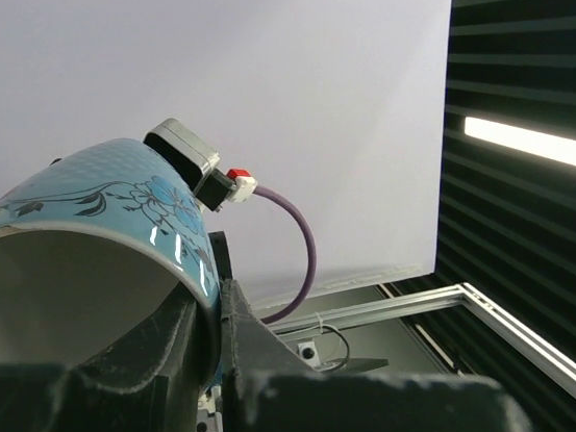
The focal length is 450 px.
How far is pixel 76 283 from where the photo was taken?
0.532 feet

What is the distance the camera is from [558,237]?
2551mm

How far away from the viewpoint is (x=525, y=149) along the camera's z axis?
245.2 cm

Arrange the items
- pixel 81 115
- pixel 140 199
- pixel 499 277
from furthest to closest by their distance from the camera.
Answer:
pixel 499 277, pixel 81 115, pixel 140 199

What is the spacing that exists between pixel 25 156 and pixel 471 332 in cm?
310.0

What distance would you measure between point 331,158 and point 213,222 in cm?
26.0

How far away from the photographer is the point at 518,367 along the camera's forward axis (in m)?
2.829

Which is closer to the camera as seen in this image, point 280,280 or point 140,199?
point 140,199

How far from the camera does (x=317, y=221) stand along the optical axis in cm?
93.2

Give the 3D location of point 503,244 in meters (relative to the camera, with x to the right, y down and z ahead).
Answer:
(1.285, 0.173, 2.889)

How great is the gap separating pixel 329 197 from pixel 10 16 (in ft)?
2.076

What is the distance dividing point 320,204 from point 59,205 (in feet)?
2.698

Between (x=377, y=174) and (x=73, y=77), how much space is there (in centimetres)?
59.1

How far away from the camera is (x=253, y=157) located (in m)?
0.844

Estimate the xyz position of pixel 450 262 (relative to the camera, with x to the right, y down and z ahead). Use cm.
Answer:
(111.2, 32.9, 327.7)

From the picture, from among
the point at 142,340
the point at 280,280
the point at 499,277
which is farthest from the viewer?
the point at 499,277

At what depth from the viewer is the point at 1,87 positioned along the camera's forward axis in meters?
0.672

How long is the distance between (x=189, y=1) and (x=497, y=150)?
2.501m

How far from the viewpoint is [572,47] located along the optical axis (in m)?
2.203

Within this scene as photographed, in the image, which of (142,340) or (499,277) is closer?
(142,340)

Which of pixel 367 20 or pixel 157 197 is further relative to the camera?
pixel 367 20

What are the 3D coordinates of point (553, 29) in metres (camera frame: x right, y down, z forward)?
(1.207, -0.854, 2.266)

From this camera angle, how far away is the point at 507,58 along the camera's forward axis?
2.546m
